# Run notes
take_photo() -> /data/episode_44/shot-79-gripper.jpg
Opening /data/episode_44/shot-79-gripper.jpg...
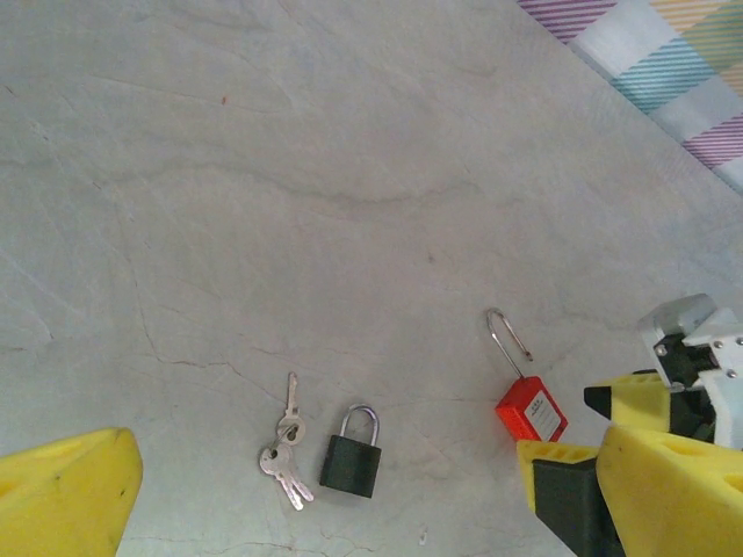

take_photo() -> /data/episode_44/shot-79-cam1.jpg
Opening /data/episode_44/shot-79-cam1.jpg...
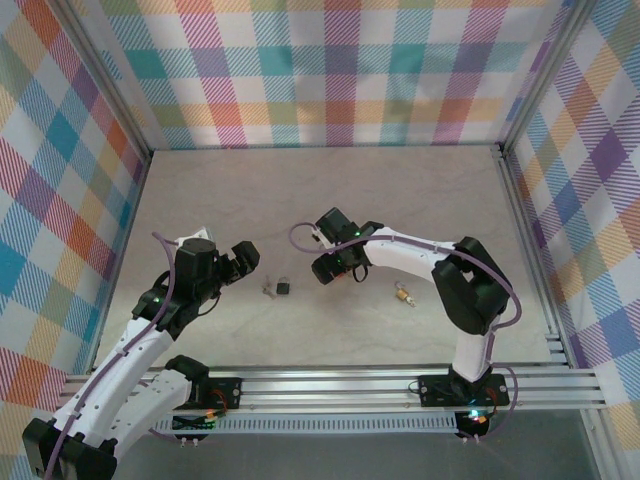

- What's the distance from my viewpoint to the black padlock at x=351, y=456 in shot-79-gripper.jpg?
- 25.9 cm
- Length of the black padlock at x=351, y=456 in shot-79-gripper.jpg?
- 5.1 cm
